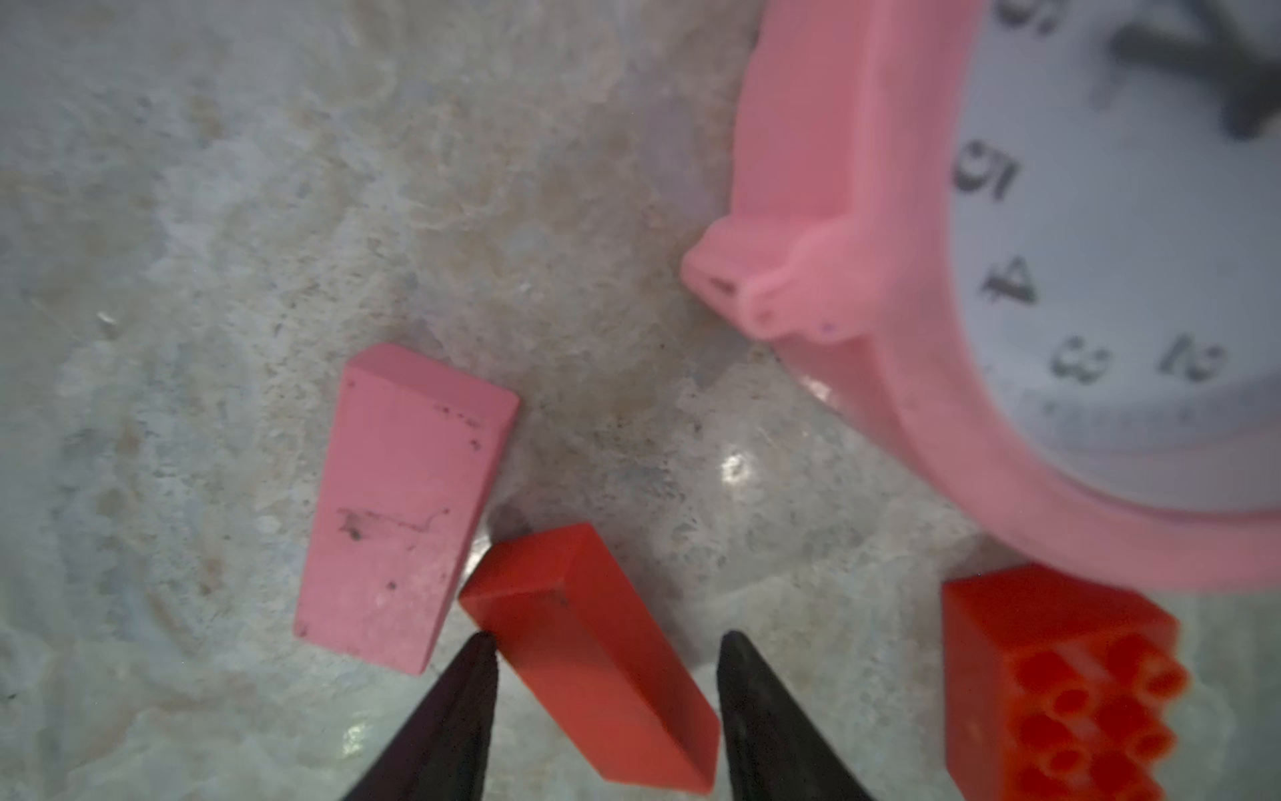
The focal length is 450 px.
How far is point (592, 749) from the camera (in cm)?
10.3
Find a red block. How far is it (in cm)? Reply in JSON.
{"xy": [549, 593], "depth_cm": 8.2}
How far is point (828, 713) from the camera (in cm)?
12.3
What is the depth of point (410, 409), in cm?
7.8
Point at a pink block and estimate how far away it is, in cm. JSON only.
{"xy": [424, 421], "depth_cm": 7.9}
